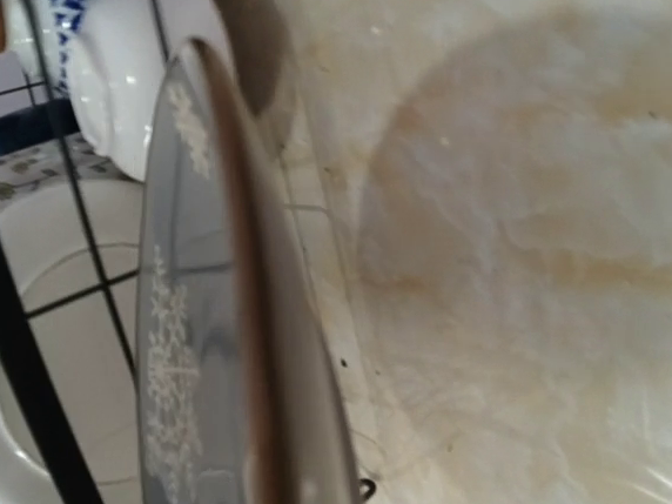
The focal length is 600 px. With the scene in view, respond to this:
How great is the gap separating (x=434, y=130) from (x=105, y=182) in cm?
18.7

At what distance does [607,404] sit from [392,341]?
0.11 m

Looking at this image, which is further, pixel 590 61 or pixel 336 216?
pixel 336 216

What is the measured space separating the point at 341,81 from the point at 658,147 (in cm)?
13.2

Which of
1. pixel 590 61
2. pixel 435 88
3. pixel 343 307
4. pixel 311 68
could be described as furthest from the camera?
pixel 343 307

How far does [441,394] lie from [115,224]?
189 mm

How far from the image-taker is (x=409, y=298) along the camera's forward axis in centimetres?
25.7

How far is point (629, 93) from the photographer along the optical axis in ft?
0.50

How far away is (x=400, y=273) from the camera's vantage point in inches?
10.11

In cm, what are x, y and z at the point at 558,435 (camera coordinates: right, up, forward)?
(8.4, -6.9, 21.4)

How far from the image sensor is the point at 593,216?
0.17m

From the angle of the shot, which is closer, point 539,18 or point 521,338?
point 539,18

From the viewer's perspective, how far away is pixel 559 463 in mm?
218

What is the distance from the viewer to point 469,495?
0.887ft

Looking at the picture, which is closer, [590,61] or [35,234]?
[590,61]

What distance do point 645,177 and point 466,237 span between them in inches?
2.94

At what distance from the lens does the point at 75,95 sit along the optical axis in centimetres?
28.1

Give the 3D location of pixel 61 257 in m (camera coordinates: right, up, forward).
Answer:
(-0.141, -0.003, 0.290)

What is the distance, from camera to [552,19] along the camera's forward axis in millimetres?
162

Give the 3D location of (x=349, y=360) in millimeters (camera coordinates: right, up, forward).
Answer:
(7, -57, 312)

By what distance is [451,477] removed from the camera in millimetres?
276

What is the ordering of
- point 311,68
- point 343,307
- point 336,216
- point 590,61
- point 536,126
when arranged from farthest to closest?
point 343,307 > point 336,216 > point 311,68 > point 536,126 > point 590,61

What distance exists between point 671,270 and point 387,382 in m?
0.16
